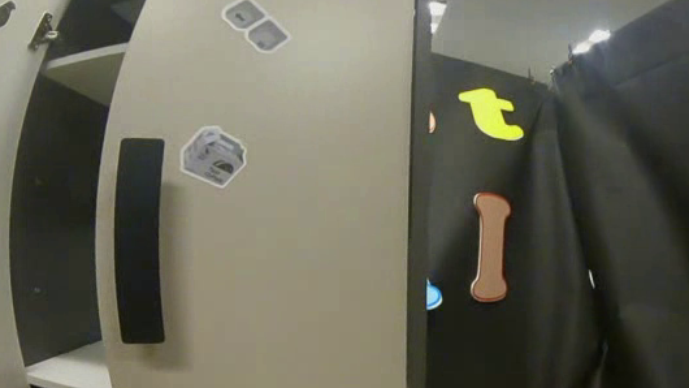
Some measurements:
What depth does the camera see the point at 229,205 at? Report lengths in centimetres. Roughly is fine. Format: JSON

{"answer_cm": 31}

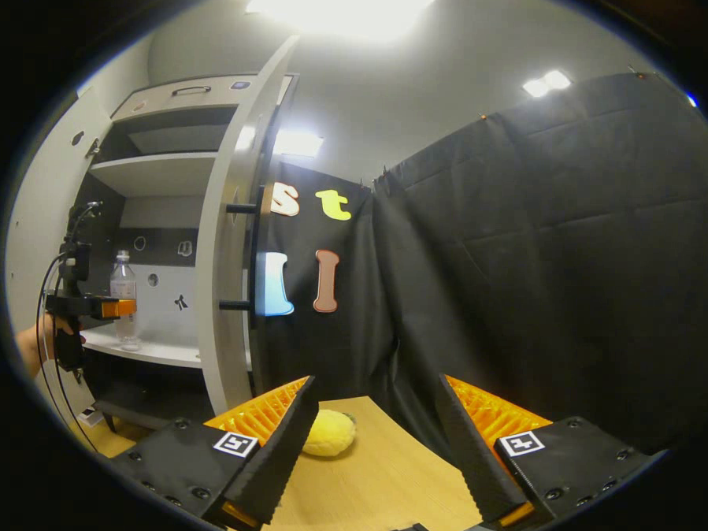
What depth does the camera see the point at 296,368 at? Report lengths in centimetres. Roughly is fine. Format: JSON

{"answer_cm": 96}

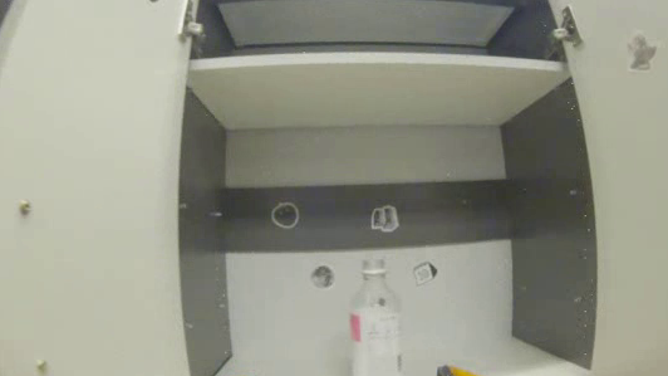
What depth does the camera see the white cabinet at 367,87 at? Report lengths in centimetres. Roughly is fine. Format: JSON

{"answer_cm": 52}

